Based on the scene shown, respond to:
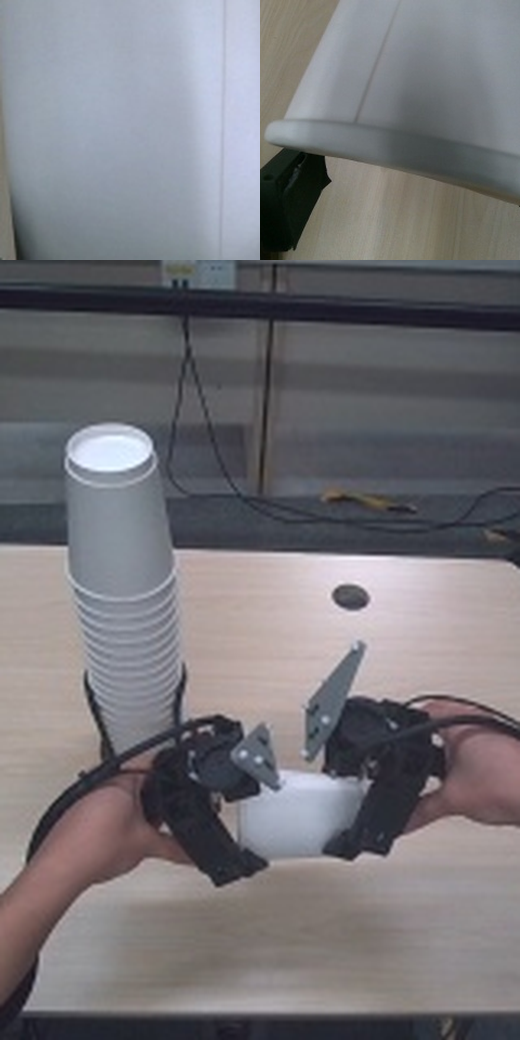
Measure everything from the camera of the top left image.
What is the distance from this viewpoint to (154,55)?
73mm

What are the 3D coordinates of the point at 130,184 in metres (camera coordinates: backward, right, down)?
(-0.073, 0.000, 0.009)

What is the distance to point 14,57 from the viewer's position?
0.082 m

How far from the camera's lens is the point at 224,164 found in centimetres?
7.4

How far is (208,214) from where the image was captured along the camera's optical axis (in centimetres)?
7.4

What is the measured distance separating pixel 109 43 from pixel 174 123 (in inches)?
0.66

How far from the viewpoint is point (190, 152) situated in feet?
0.240

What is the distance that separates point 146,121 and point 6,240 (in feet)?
0.550

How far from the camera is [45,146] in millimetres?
78

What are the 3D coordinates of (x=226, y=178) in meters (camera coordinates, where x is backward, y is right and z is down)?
(-0.075, 0.016, 0.008)

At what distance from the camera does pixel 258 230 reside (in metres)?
0.077

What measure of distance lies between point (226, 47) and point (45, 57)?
0.031 m

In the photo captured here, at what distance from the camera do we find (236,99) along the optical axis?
0.075 m

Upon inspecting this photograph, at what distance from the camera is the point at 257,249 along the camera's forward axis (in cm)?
7.7

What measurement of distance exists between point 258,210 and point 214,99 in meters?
0.021

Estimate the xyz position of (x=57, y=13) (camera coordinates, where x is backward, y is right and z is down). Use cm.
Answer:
(-7.6, -1.2, -1.9)

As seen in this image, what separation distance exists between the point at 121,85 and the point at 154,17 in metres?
0.012
